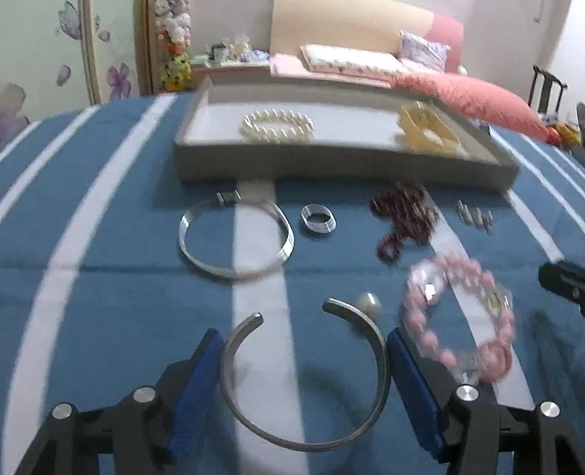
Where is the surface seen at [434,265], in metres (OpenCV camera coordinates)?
(0.089, 0.017, 0.176)

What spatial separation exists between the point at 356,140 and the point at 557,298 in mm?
245

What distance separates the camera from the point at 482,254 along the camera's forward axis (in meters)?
0.196

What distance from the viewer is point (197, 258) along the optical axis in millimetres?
174

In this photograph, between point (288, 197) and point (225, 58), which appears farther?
point (225, 58)

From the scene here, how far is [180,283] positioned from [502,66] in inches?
123.73

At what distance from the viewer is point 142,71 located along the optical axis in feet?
5.675

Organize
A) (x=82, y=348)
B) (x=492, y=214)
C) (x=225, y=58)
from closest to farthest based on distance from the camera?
1. (x=82, y=348)
2. (x=492, y=214)
3. (x=225, y=58)

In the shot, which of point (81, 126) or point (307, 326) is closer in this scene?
point (307, 326)

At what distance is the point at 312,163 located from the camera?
22.8 centimetres

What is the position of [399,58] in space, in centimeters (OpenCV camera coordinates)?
(76.5, -134.8, 188.4)

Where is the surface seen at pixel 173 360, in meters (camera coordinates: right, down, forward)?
(-0.057, 0.057, 0.127)

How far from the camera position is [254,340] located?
14.0cm

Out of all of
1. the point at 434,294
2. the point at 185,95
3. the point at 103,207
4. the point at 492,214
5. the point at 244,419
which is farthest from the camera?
the point at 185,95

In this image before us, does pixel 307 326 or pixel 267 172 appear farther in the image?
pixel 267 172

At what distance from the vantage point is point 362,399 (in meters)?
0.121

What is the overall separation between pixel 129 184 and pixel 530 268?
334 mm

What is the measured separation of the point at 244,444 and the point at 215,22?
2.330 m

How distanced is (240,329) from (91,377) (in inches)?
3.26

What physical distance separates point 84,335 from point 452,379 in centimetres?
16.8

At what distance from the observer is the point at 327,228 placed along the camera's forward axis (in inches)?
7.79

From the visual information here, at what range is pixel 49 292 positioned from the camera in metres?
0.144

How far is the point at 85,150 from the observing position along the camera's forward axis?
0.894 feet
